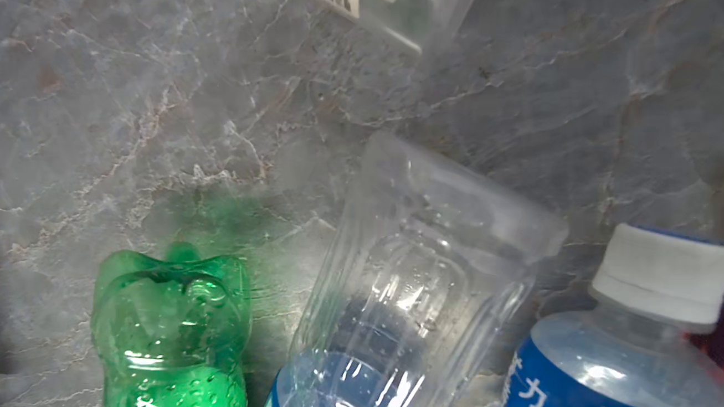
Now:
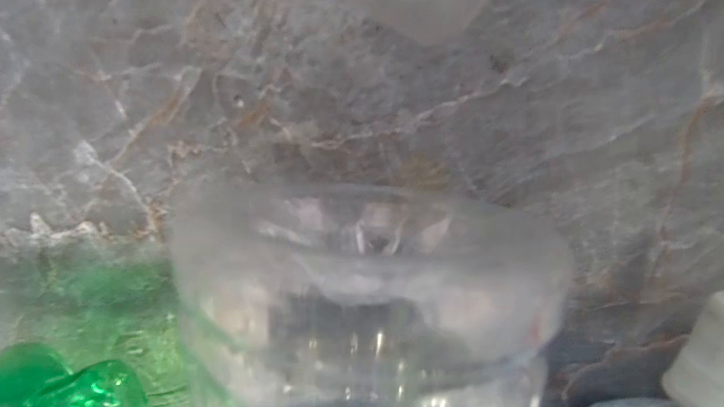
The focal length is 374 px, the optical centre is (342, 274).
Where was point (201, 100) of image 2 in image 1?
[299, 96]
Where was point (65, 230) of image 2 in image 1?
[212, 175]
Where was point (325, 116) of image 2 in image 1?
[372, 106]
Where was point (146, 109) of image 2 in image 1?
[267, 101]
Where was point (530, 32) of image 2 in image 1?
[505, 53]
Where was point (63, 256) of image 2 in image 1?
[209, 191]
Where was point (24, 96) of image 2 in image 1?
[201, 94]
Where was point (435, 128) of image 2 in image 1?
[442, 114]
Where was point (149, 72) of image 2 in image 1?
[271, 80]
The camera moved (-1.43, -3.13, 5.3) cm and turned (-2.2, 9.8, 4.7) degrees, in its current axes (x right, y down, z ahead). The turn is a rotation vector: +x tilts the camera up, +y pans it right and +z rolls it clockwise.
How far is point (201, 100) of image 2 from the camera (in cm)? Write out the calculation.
Same point in image 1: (299, 96)
Lens distortion: small, but non-square pixels can throw off triangulation
Depth ≈ 9.2 cm
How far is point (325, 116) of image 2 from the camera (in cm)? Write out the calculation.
Same point in image 1: (372, 106)
Lens distortion: small, but non-square pixels can throw off triangulation
Depth ≈ 9.2 cm
